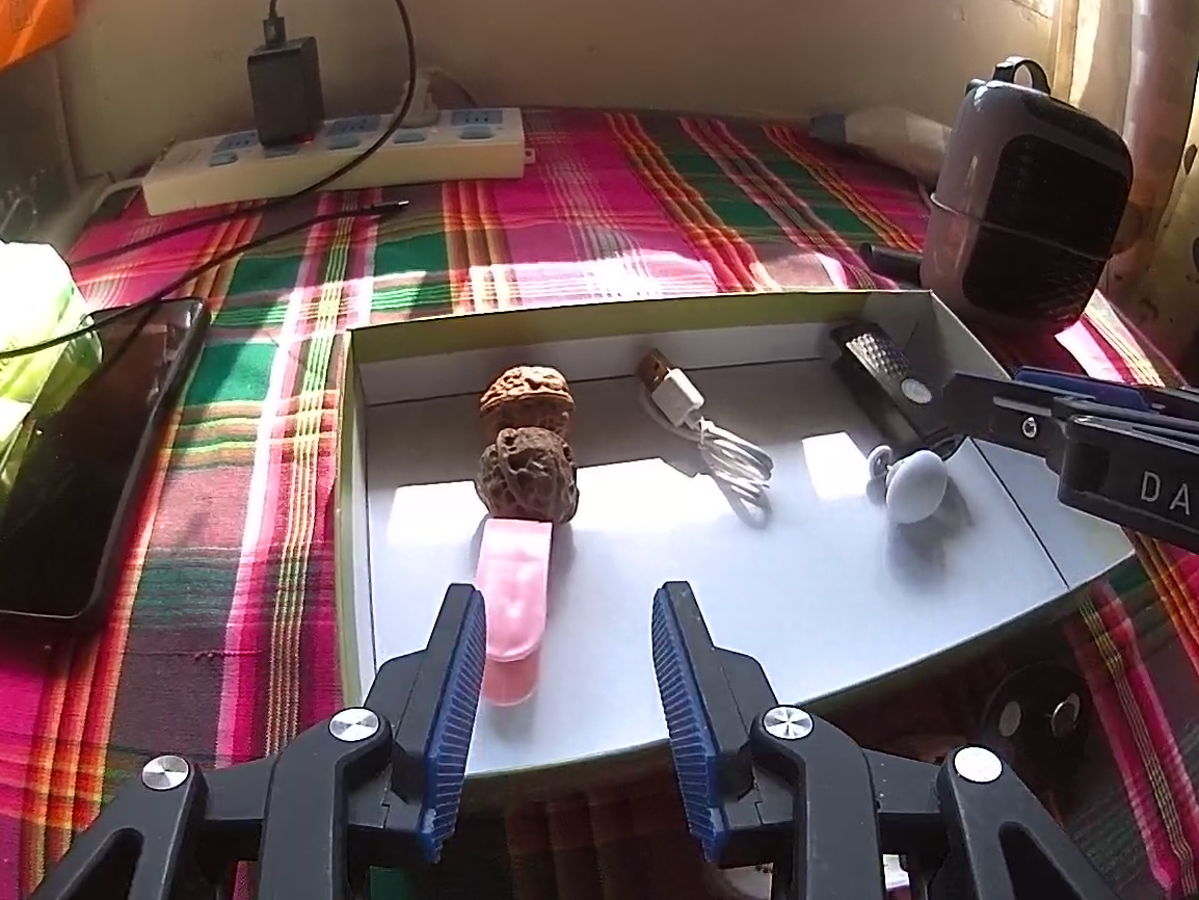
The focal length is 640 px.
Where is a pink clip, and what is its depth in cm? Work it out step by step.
Location: (512, 574)
Opposite edges: (502, 705), (516, 520)
Apparent size = sqrt((516 - 502)^2 + (705 - 520)^2) = 186 px
Actual size: about 4.9 cm
Depth = focal length * actual size / apparent size = 640 * 4.9 / 186 = 16.9 cm
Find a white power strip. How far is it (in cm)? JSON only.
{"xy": [472, 141], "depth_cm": 35.9}
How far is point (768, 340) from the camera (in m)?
0.248
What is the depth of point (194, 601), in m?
0.168
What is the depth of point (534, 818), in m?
0.136
